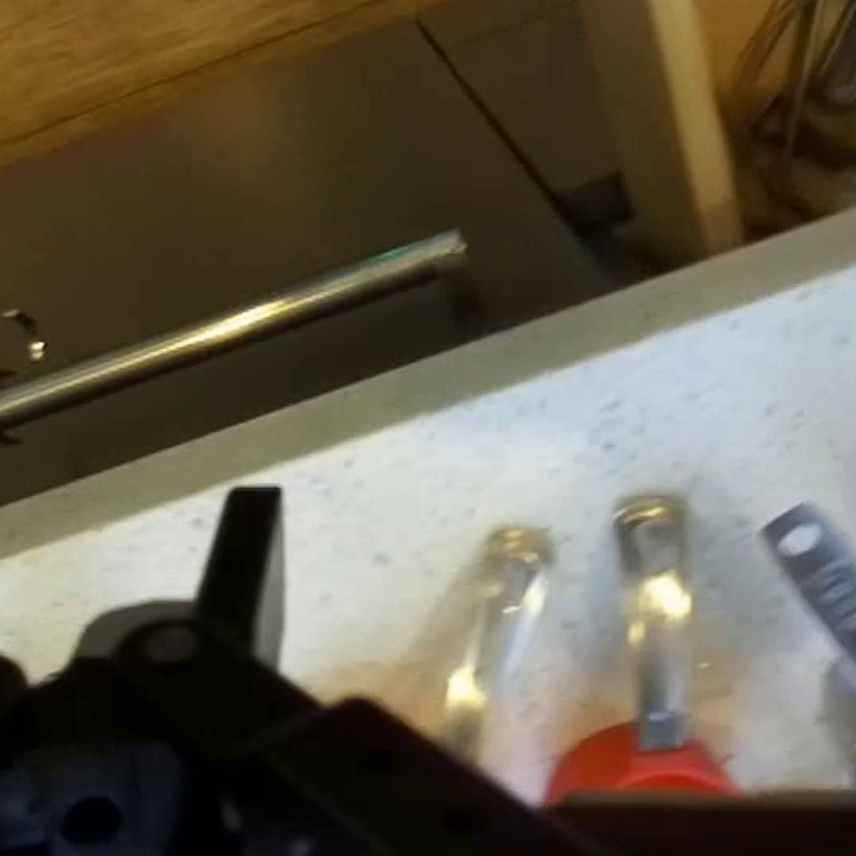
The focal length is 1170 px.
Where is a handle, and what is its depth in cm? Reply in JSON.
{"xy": [649, 523], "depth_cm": 32.5}
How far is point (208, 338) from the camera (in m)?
0.372
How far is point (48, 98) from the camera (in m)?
1.197
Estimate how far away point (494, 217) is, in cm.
47.0
